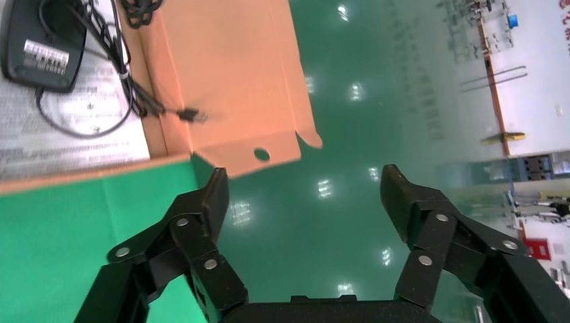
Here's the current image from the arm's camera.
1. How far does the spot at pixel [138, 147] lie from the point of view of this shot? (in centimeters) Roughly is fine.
Roughly 34 centimeters.
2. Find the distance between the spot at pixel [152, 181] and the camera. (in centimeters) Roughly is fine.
Roughly 35 centimeters.
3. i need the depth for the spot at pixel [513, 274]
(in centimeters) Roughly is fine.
Roughly 8 centimeters.
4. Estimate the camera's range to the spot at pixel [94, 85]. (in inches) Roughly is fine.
Roughly 12 inches.
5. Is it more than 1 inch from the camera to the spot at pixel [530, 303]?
Yes.
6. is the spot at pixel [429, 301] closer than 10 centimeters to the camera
Yes.
